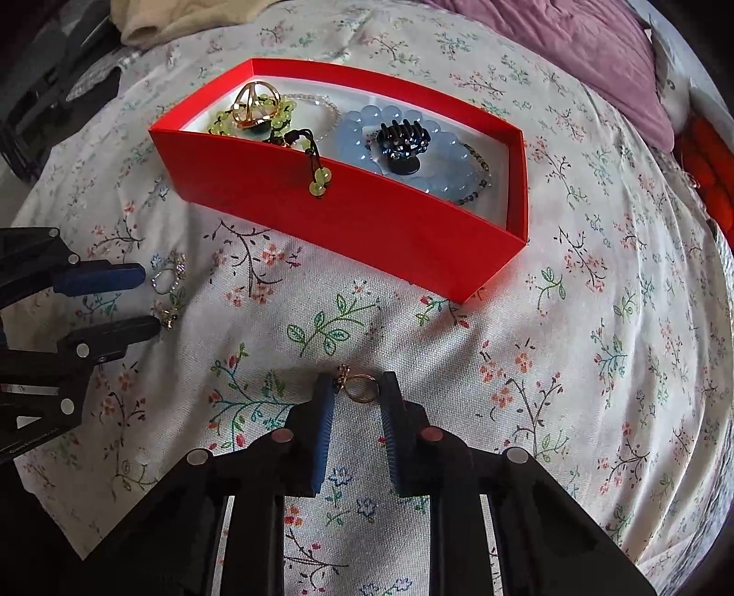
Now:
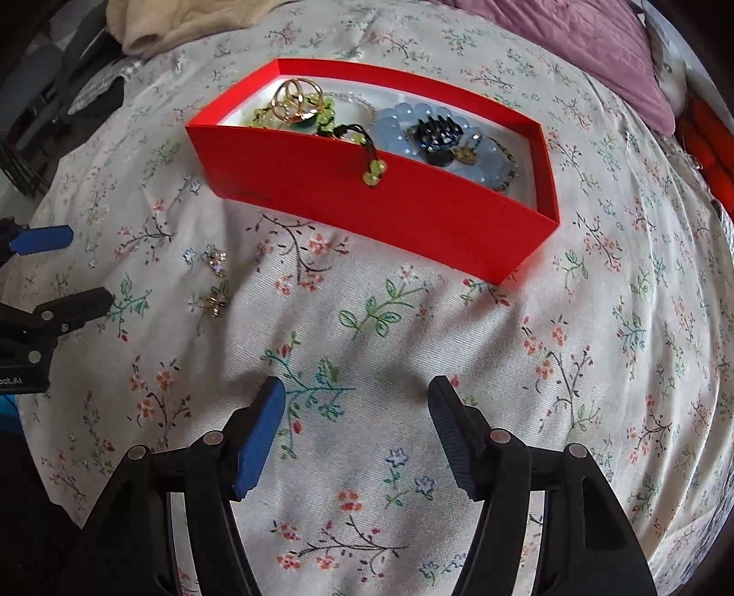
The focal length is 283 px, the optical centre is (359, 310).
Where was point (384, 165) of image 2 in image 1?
[328, 174]
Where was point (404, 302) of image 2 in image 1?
[354, 319]
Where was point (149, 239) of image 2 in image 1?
[120, 242]
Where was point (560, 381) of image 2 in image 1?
[521, 409]
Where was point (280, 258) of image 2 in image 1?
[232, 270]
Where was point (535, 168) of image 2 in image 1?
[510, 179]
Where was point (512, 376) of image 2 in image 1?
[464, 402]
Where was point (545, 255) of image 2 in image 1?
[517, 272]
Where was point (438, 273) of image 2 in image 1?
[394, 289]
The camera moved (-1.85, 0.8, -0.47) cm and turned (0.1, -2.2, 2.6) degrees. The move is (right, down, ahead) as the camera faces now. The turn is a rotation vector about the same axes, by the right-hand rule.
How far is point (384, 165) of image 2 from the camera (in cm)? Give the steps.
Match in image 1: (328, 174)
Lens distortion: too large to triangulate
Estimated depth ≈ 9.6 cm
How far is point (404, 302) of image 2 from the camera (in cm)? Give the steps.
Match in image 1: (354, 319)
Lens distortion: small
Without the rotation = (354, 319) rotated by (-0.1, 2.2, -2.6) degrees = (365, 319)
Shift in x = 365 - 404 = -39 px
Pixels from centre = 365 - 359 = 6 px
Depth = (focal length * move right - pixels from centre * move ahead) / shift = (283 * (-1.85) - 6 * (-0.47)) / (-39) = (-523.55 - (-2.82)) / (-39) = -520.73 / (-39) = 13.4 cm
